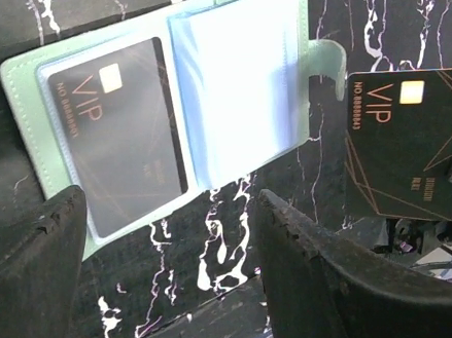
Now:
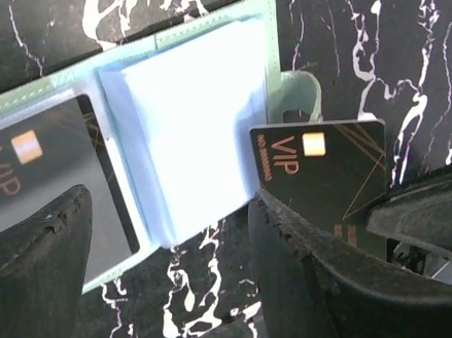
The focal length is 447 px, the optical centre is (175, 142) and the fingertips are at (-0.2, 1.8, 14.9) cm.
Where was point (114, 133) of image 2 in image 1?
[177, 75]
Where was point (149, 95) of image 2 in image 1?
[208, 43]
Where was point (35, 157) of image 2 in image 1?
[116, 88]
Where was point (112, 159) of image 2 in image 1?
[174, 100]
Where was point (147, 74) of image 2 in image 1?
[207, 24]
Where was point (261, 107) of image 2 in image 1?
[293, 67]
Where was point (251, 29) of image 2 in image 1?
out of view
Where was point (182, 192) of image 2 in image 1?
[225, 140]
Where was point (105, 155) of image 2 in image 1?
[169, 95]
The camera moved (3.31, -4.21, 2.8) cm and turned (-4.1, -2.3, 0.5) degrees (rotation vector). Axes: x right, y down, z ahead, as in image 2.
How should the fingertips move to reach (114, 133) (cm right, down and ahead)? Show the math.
Match in image 1: (177, 75)
Lens distortion: small
With the camera's turn undone = (177, 75) rotated by (4.1, 2.3, -0.5) degrees = (194, 42)
Shift in y = 42 - 133 = -91 px
Pixels from centre = 42 - 142 = -100 px
Depth = (focal length * move down - pixels from centre * move ahead) / shift = (447 * (-4.21) - (-100) * 2.8) / (-91) = (-1881.87 - (-280)) / (-91) = -1601.87 / (-91) = 17.6 cm
Right of the camera = (x - centre x) * depth / focal length = (114 - 175) * 17.6 / 447 = -2.4 cm
Down from the camera = (y - centre y) * depth / focal length = (133 - 142) * 17.6 / 447 = -0.4 cm
Offset = (right, down, depth) - fingertips = (-2.4, -0.4, 17.6) - (-0.2, 1.8, 14.9) = (-2.2, -2.2, 2.7) cm
Is that point where the fingertips would close? no
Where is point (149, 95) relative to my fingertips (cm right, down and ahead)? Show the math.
Match in image 1: (208, 43)
Lens distortion: small
With the camera's turn undone = (208, 43) rotated by (4.1, 2.3, -0.5) degrees = (226, 8)
Shift in y = 8 - 95 = -87 px
Pixels from centre = 8 - 142 = -134 px
Depth = (focal length * move down - pixels from centre * move ahead) / shift = (447 * (-4.21) - (-134) * 2.8) / (-87) = (-1881.87 - (-375.2)) / (-87) = -1506.67 / (-87) = 17.3 cm
Right of the camera = (x - centre x) * depth / focal length = (149 - 175) * 17.3 / 447 = -1.0 cm
Down from the camera = (y - centre y) * depth / focal length = (95 - 142) * 17.3 / 447 = -1.8 cm
Offset = (right, down, depth) - fingertips = (-1.0, -1.8, 17.3) - (-0.2, 1.8, 14.9) = (-0.8, -3.6, 2.4) cm
Is that point where the fingertips would close? no
